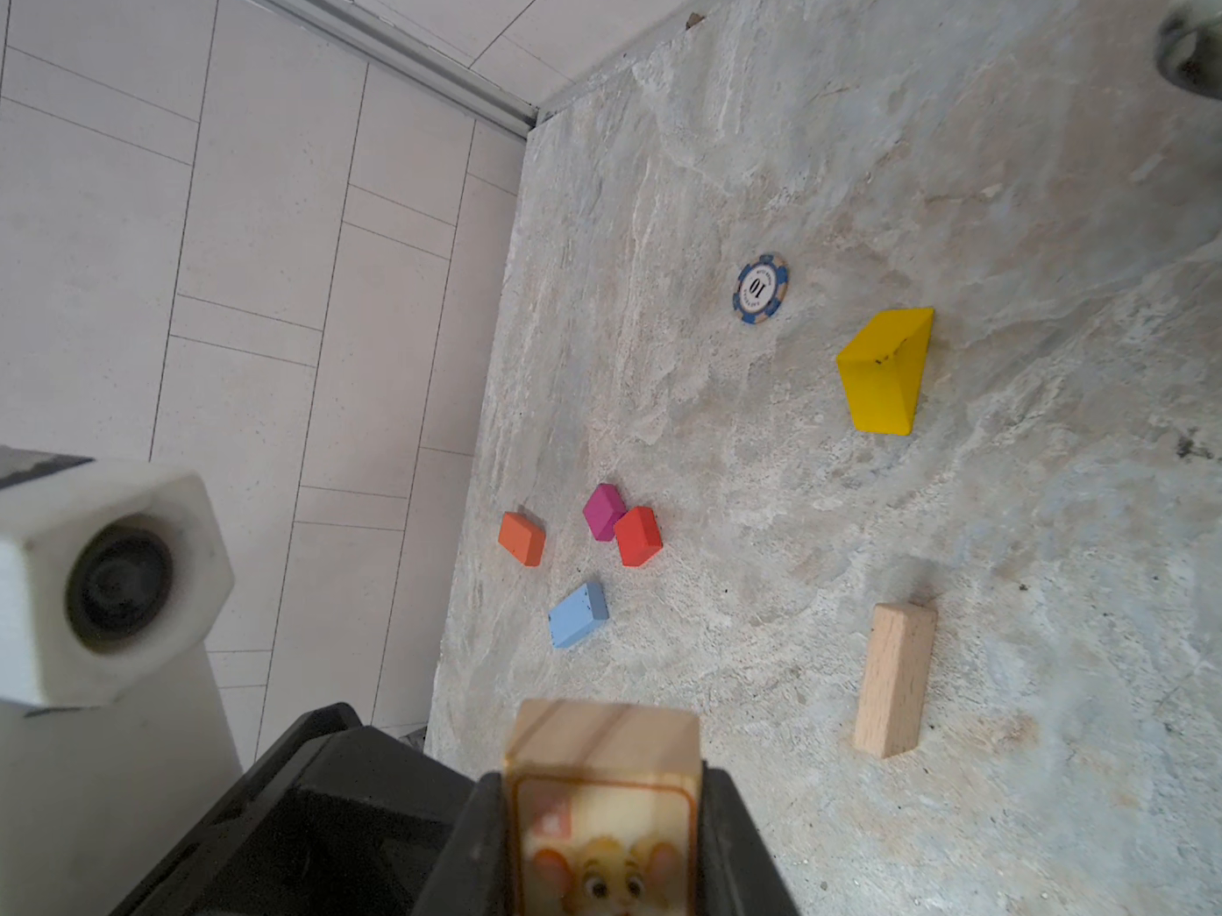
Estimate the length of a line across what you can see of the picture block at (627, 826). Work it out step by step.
Physical size ~ 2.6 cm
Opposite edges: (511, 826), (697, 826)
Apparent size = 697 - 511 = 186 px
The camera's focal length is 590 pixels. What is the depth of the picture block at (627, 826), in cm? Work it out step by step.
Depth = focal length * physical size / apparent size = 590 * 2.6 / 186 = 8.2 cm
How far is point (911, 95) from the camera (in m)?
0.30
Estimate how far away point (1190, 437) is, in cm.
20.6
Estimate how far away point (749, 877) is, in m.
0.07
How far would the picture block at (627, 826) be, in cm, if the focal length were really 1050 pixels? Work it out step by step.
Depth = focal length * physical size / apparent size = 1050 * 2.6 / 186 = 14.7 cm
